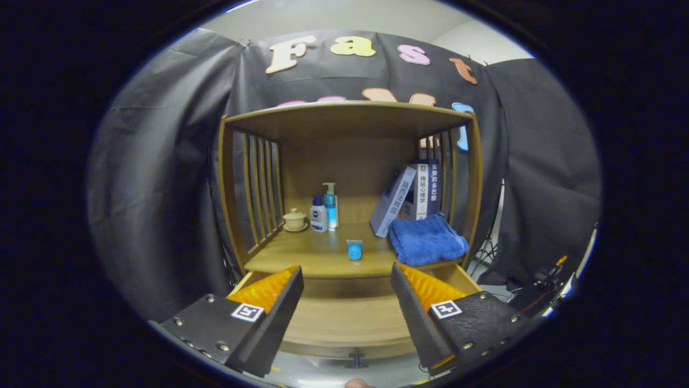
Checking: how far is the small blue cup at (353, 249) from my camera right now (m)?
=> approx. 0.397m
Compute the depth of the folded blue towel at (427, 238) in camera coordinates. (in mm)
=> approx. 368mm
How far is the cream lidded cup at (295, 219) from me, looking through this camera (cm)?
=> approx. 57.0cm
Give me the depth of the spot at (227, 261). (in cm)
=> approx. 67.3cm
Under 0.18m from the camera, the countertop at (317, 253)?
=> no
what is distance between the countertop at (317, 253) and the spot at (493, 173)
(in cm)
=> approx. 95.8cm
